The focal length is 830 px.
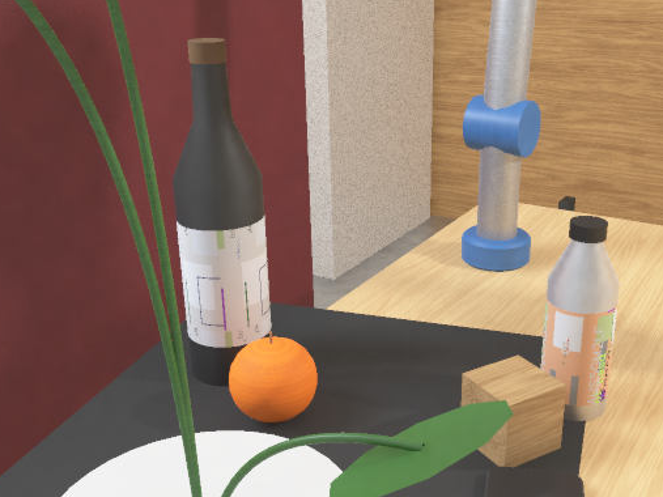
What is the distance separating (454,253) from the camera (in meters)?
1.058

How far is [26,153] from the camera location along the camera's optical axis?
970mm

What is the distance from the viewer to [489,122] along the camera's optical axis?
0.946m

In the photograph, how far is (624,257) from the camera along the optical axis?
3.379 feet

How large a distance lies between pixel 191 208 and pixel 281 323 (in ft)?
0.708

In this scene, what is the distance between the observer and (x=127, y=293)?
1141mm

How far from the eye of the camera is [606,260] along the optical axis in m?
0.650

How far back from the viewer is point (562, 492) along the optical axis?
587mm

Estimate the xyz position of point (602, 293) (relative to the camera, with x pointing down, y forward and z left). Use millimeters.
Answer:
(36, 644, -215)

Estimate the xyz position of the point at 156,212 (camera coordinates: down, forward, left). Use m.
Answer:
(-0.014, 0.332, 0.068)

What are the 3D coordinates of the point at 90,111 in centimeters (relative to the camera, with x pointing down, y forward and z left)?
(-4.9, 30.9, 8.6)

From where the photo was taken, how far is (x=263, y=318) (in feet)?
2.490

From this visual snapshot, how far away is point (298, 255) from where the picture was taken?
1.477m
